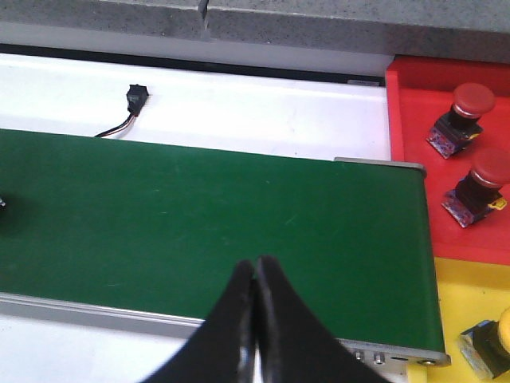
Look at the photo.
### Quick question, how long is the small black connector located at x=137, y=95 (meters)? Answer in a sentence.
The physical length of the small black connector located at x=137, y=95 comes to roughly 0.036 metres.

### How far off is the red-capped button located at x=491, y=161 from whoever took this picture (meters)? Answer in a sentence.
Relative to the camera, the red-capped button located at x=491, y=161 sits at a depth of 0.327 metres.

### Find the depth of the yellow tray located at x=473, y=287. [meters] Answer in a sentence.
The distance from the camera to the yellow tray located at x=473, y=287 is 0.346 metres.

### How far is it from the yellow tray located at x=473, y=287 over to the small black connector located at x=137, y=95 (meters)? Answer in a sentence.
The distance separating the yellow tray located at x=473, y=287 and the small black connector located at x=137, y=95 is roughly 0.404 metres.

